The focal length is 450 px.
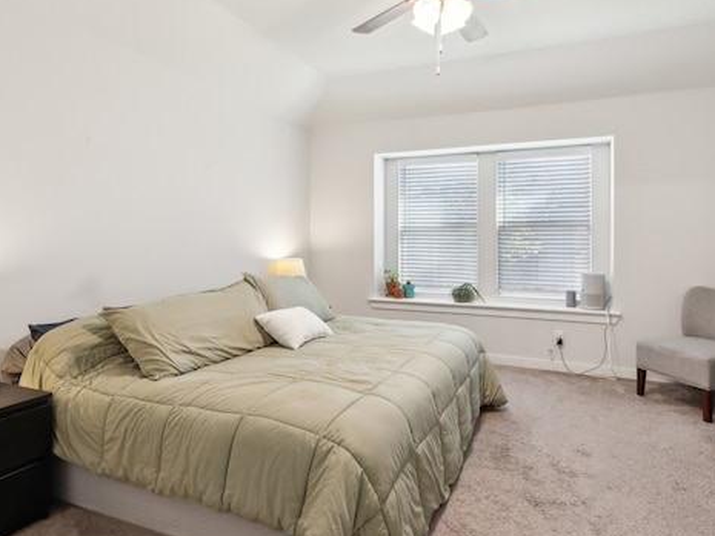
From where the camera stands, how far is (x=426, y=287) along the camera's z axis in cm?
493

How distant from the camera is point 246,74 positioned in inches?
145

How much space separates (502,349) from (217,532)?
311 centimetres

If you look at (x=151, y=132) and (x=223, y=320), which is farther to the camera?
(x=151, y=132)

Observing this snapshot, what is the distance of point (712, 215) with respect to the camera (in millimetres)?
3448

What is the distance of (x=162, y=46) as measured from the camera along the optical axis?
3.08 metres

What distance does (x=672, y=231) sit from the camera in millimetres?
3579

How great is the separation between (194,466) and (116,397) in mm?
539

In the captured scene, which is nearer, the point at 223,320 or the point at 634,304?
the point at 223,320

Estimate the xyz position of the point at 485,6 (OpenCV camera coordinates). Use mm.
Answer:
(844, -1723, 2846)

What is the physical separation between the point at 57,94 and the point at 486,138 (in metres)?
3.32

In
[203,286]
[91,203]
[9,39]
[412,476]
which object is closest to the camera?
[412,476]

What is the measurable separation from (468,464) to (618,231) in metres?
2.52

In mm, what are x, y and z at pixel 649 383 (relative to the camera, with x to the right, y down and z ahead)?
(2423, 949, 3646)

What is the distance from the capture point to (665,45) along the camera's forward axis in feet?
10.4

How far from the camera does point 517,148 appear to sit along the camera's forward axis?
4.25 m

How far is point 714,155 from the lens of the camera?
3409 mm

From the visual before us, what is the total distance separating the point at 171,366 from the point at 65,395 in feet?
1.45

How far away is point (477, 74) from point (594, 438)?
9.75 ft

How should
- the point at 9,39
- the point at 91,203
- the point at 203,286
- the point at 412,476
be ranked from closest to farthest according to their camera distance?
the point at 412,476 → the point at 9,39 → the point at 91,203 → the point at 203,286

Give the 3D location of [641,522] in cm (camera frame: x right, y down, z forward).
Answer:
(122, 109, 192)

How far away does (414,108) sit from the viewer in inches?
172

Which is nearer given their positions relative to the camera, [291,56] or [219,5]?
[219,5]
